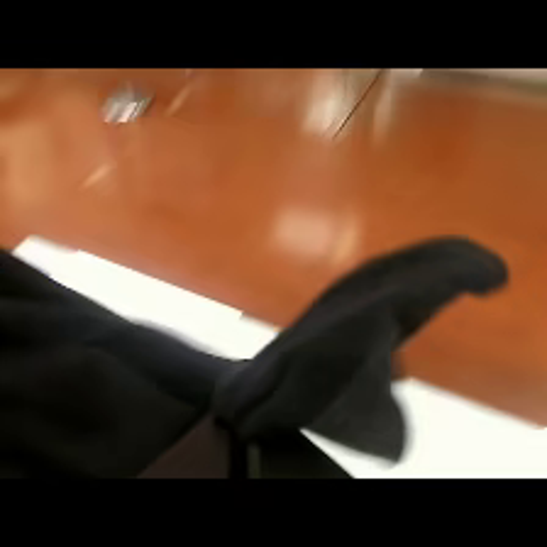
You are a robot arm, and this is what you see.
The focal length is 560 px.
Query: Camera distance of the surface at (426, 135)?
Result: 114.8 cm.
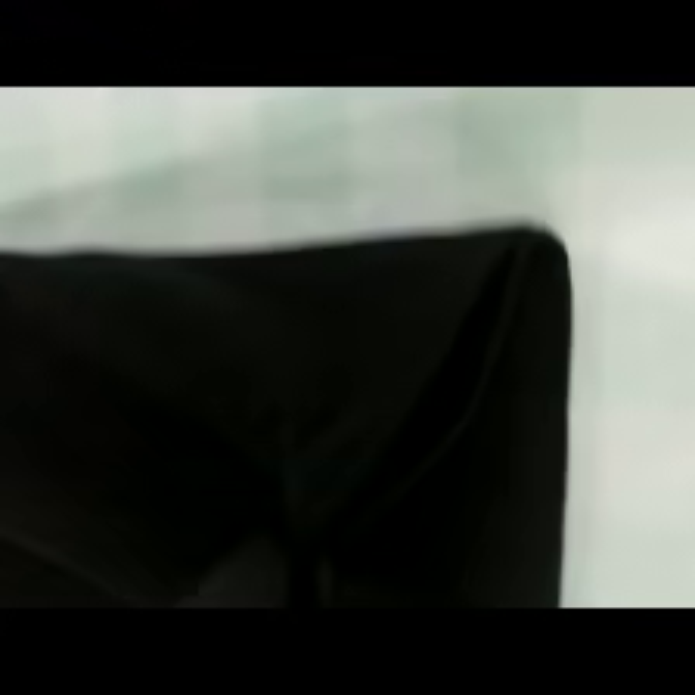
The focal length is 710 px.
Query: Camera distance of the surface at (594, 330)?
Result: 23.3 cm.
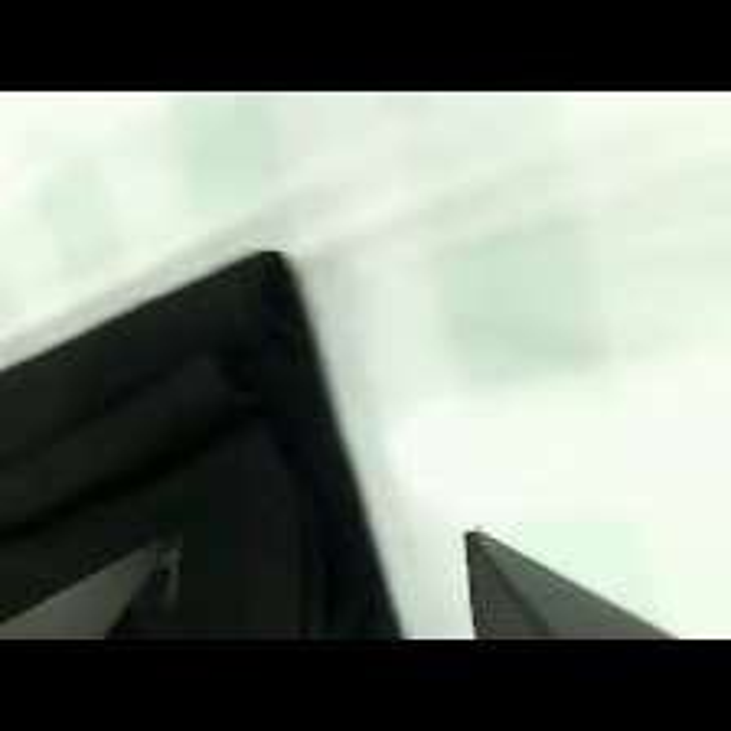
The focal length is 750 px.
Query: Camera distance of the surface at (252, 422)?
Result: 26.5 cm.
